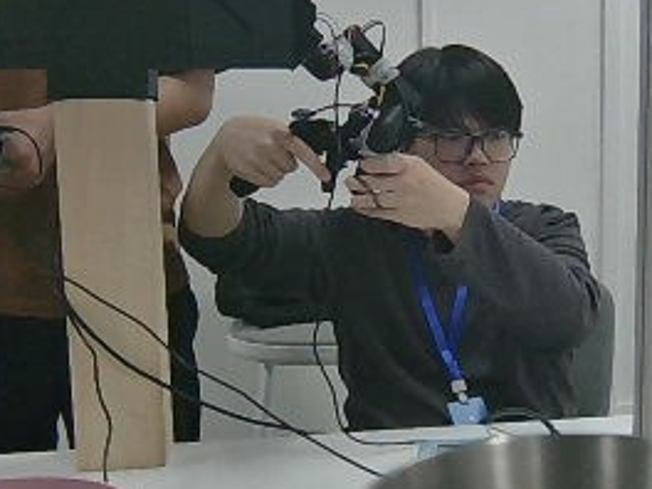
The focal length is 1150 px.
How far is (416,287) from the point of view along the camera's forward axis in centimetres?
164.4

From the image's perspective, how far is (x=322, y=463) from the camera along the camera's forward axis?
1.26 metres

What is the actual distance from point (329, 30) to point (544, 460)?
1.14m

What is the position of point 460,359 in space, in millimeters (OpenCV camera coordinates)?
(193, 165, 1640)

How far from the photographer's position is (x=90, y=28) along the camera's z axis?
47.84 inches

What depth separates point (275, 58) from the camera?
48.47 inches

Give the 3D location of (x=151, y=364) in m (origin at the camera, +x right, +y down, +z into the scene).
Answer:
(-0.184, 0.129, 1.262)

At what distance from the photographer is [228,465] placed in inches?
50.12

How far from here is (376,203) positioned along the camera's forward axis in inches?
52.17

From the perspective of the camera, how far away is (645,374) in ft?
2.11

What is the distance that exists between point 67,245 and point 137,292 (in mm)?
84

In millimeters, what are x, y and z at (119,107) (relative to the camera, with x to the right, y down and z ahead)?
(-209, -140, 1230)

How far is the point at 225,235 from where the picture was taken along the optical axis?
1548 millimetres

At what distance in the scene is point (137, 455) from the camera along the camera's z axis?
1265 mm

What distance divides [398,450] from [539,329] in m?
0.32
